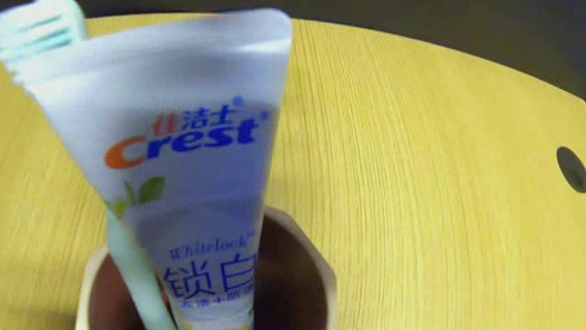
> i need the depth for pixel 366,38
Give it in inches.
13.5 in.
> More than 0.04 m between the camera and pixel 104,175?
Yes.
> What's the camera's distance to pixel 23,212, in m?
0.187 m.
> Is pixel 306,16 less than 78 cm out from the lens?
Yes.
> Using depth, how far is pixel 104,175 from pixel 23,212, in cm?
19.2 cm.
